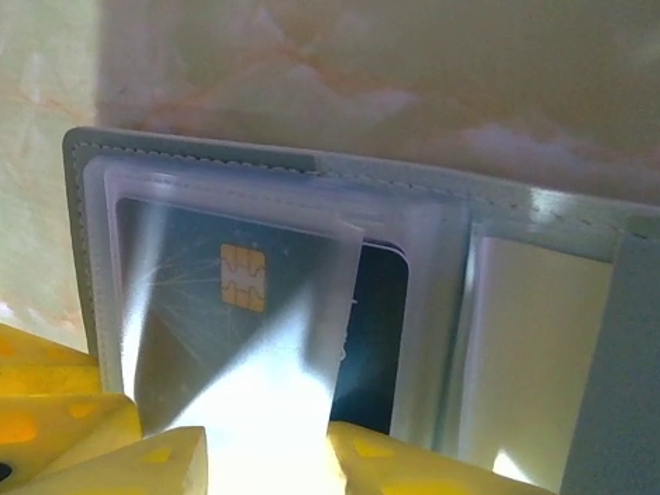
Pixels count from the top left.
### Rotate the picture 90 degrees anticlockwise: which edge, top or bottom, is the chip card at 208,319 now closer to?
bottom

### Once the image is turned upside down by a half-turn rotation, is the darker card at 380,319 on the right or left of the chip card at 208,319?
left

